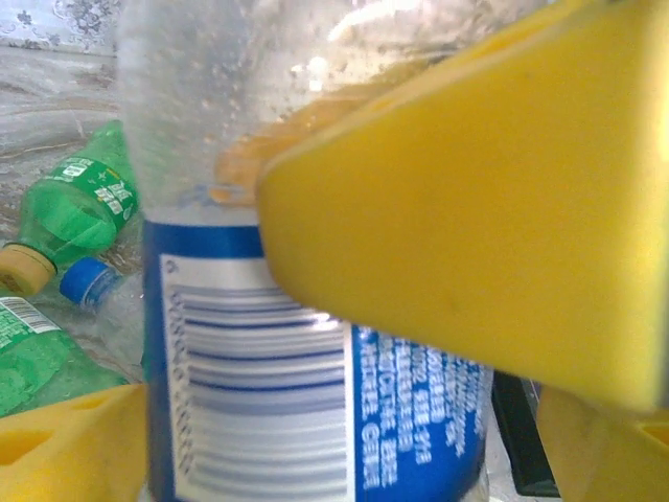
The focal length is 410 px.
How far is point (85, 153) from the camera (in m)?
0.29
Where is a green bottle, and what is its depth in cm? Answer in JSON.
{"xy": [75, 209], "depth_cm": 26.5}
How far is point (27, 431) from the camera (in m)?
0.07
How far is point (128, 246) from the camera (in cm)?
32.9
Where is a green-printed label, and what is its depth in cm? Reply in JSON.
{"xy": [91, 177], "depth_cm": 27.7}
